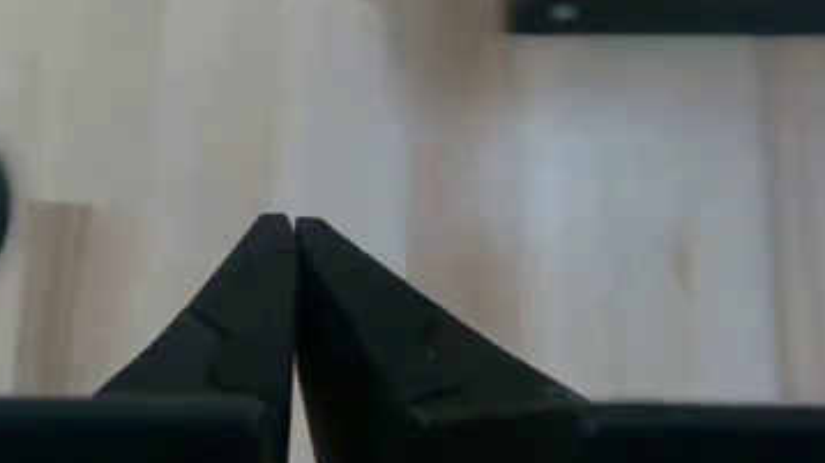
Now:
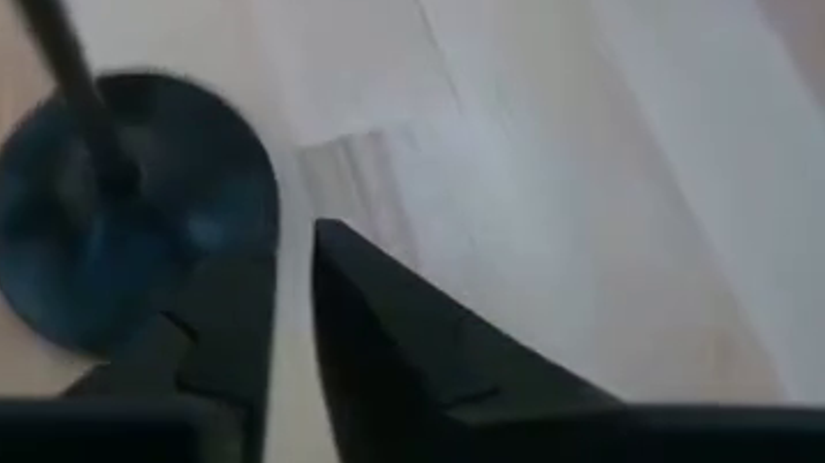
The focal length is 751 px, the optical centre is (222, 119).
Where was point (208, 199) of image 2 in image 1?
out of view
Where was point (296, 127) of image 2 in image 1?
[36, 185]
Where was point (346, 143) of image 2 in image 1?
[64, 210]
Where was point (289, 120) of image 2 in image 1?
[33, 182]
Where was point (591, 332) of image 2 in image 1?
hidden
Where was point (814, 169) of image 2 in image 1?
hidden
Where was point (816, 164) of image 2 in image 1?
hidden
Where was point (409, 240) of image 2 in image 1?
[74, 289]
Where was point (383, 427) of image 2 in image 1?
on the gripper
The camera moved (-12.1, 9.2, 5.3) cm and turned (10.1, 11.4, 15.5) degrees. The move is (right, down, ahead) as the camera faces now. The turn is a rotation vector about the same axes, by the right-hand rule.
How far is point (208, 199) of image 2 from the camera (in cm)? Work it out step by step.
In image 1: out of view, so can't triangulate
Estimated depth ≈ 17.5 cm
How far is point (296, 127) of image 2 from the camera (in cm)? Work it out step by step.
In image 1: (36, 185)
Lens distortion: small
Without the rotation = (36, 185) rotated by (-10.1, -11.4, -15.5) degrees = (-96, 406)
Disparity in x = -96 − 296 = -392 px
Pixels from centre = -96 − 222 = -318 px
Depth = (focal length × move right − pixels from centre × move ahead) / disparity = (751 × (-12.1) − (-318) × 5.3) / (-392) = (-9087.1 − (-1685.4)) / (-392) = -7401.7 / (-392) = 18.9 cm
